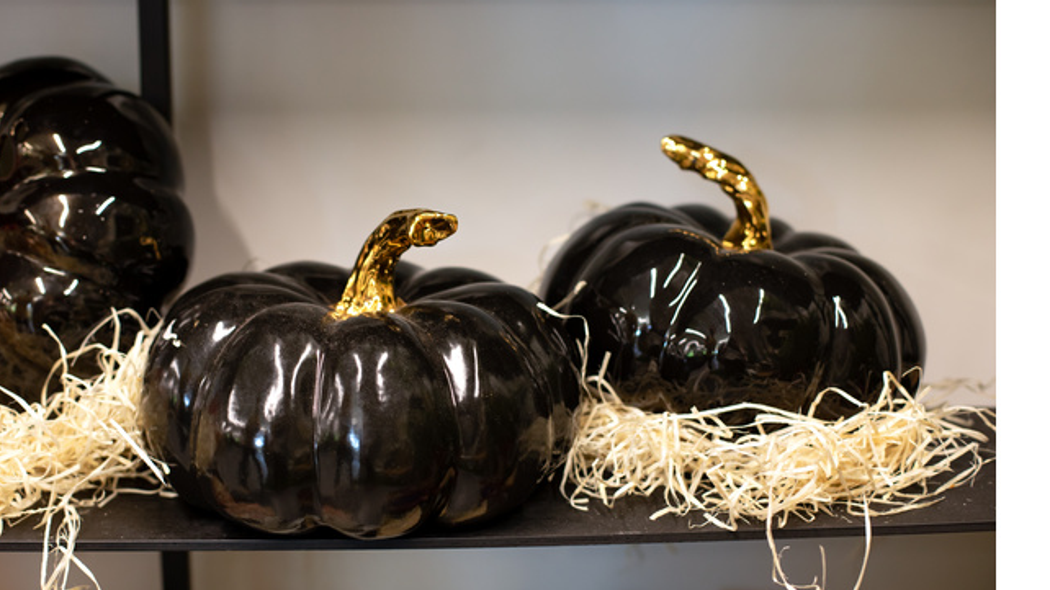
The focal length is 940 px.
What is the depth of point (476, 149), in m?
0.837
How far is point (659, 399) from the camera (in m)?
0.629
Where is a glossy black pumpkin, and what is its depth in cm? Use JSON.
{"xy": [360, 394], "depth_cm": 50.6}
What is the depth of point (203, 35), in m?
0.798
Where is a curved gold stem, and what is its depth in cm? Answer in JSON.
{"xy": [386, 257], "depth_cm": 56.3}
